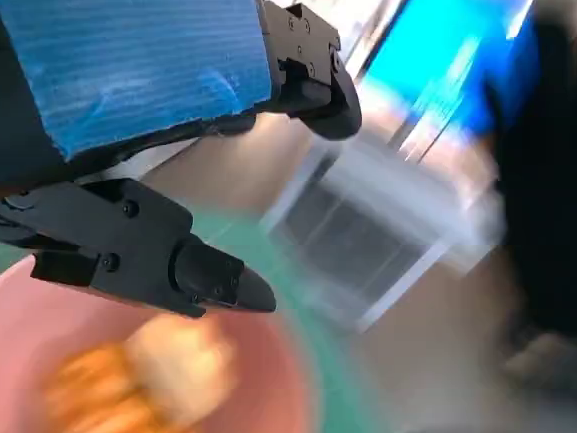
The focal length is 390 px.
Prompt: What's the camera's distance to point x=143, y=278? A rough figure will do. Don't use digits.
Response: Ninety-one millimetres

Prompt: Camera-to-bowl located at x=262, y=374 range? A rough figure will do. Don't use digits.
Response: Two hundred eighty-five millimetres

Prompt: Tell me the distance from the viewpoint to point x=321, y=364. A rough figure will do. Don't use digits.
Response: Four hundred thirty-eight millimetres

Prompt: What distance is point x=302, y=325 from the camera at? A rough figure will do. Don't use digits.
Response: Four hundred seventy-three millimetres

